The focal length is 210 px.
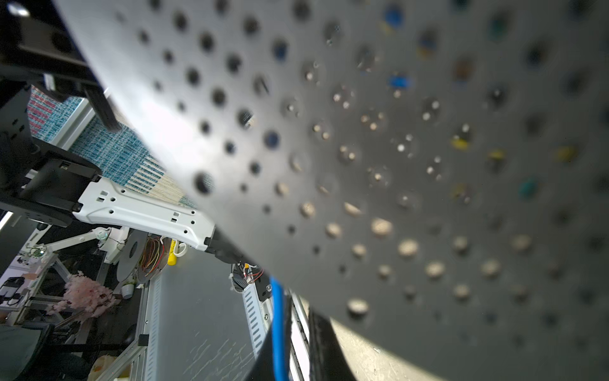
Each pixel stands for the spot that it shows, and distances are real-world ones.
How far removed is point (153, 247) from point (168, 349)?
0.352m

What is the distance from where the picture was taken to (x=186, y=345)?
53.0cm

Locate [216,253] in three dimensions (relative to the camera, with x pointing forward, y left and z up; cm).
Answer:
(39.8, 15.8, -11.3)

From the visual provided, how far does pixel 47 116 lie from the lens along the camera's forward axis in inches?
18.66

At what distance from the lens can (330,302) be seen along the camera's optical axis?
0.100ft

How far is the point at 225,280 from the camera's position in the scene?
0.547 meters

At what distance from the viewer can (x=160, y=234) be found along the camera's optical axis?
14.51 inches

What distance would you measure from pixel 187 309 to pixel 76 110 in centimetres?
51.9

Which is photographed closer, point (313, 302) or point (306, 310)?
point (313, 302)

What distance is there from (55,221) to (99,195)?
5.5 centimetres

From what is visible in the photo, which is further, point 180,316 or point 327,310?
point 180,316

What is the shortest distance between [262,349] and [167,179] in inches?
28.30

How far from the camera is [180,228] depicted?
372mm

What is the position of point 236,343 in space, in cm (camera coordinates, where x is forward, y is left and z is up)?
(44.4, 13.5, -30.1)

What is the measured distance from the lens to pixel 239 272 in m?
0.529

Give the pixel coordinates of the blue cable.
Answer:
[278,313]

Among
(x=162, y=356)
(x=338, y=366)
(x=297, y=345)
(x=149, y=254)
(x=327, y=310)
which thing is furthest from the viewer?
(x=149, y=254)

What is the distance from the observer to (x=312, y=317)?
0.080m
